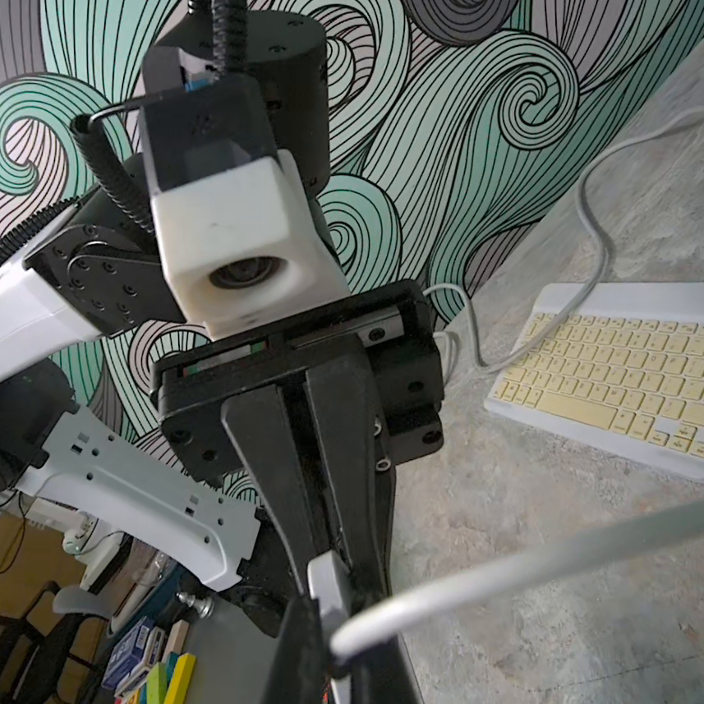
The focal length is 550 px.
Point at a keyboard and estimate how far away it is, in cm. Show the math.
Position in the image: (640, 380)
Edge pixels: (605, 451), (663, 283)
Size in pixels = sqrt((663 - 605)^2 + (451 - 283)^2) = 178 px
True size: about 14.7 cm
Depth = focal length * true size / size in pixels = 550 * 14.7 / 178 = 45.4 cm
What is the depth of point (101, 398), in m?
0.814
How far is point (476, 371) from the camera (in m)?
0.633
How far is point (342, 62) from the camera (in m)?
0.658
